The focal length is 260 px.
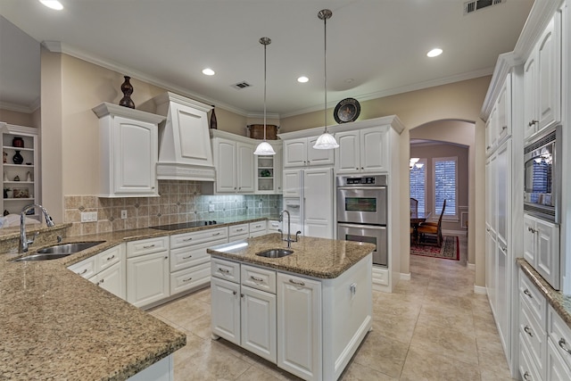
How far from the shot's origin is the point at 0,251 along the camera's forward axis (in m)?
2.10

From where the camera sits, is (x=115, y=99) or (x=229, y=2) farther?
(x=115, y=99)

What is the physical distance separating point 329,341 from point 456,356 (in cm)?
129

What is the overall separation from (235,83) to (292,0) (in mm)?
1865

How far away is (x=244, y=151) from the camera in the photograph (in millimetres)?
4656

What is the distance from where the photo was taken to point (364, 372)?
6.57 ft

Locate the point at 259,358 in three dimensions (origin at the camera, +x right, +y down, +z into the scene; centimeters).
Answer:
(-22, 139, 216)

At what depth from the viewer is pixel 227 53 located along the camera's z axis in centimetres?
302

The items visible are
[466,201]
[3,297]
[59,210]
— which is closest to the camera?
[3,297]

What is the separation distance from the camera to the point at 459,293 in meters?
3.51

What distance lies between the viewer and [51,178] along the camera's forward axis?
2.83m

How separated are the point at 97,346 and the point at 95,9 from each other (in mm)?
2734

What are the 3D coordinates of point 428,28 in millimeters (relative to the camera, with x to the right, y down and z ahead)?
(1398, -1577, 2557)

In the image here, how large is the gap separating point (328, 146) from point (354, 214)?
1619 millimetres

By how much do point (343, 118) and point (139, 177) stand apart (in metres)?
3.05

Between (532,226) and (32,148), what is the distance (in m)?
6.84

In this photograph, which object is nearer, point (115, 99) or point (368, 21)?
point (368, 21)

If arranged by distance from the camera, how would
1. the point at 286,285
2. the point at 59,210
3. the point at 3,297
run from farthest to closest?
the point at 59,210, the point at 286,285, the point at 3,297

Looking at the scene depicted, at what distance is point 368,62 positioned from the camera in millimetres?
3221

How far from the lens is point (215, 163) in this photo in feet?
13.5

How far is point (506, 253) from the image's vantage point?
2117 mm

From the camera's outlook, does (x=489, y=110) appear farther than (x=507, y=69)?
Yes

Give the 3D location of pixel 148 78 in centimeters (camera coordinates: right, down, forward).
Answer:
(-185, -152, 353)
